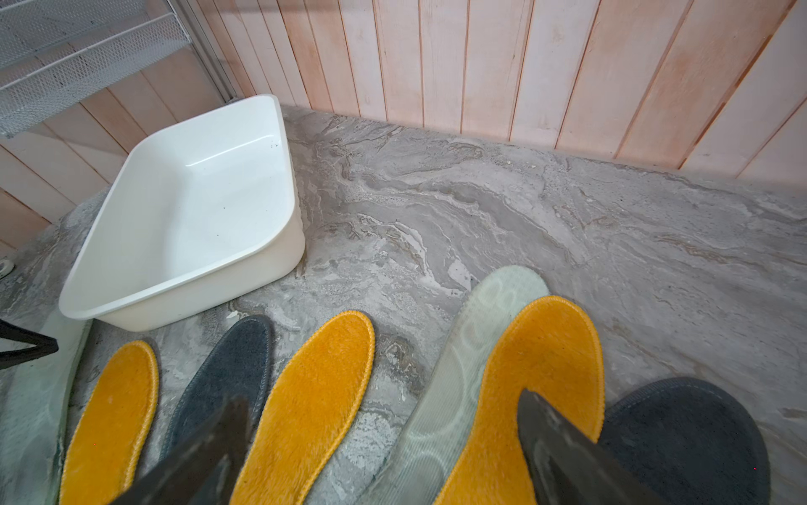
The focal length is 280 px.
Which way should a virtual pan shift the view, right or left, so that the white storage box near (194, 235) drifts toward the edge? right
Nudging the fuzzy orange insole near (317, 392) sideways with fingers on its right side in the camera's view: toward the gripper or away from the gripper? away from the gripper
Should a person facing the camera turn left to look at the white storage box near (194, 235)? no
